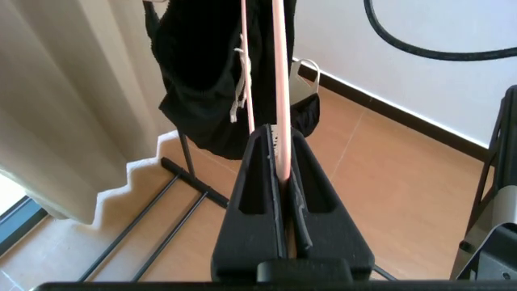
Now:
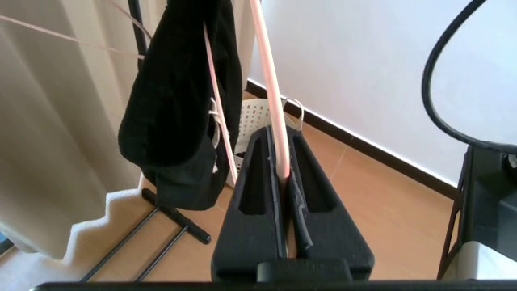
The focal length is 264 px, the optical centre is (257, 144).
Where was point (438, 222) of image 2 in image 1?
[461, 183]
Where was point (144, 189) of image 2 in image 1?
[162, 158]
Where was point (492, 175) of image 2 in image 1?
out of view
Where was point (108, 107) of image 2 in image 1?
[119, 74]
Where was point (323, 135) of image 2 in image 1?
[340, 98]
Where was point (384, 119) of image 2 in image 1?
[406, 77]
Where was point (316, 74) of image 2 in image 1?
[332, 33]
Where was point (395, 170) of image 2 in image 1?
[417, 132]
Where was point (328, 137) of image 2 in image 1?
[345, 99]
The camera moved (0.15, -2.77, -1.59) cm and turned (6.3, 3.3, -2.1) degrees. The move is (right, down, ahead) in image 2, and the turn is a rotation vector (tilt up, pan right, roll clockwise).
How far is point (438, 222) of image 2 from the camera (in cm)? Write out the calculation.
Same point in image 1: (461, 183)
Lens distortion: small
Without the rotation = (461, 183) rotated by (-6.3, -3.3, 2.1) degrees = (440, 218)
Parallax in y = 218 - 222 = -4 px, too small to triangulate
Depth ~ 131.3 cm
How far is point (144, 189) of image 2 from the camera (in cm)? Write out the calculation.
Same point in image 1: (162, 158)
Lens distortion: small
Without the rotation = (162, 158) rotated by (-6.3, -3.3, 2.1) degrees = (142, 184)
Parallax in y = 184 - 189 = -5 px, too small to triangulate
Depth ~ 125.2 cm
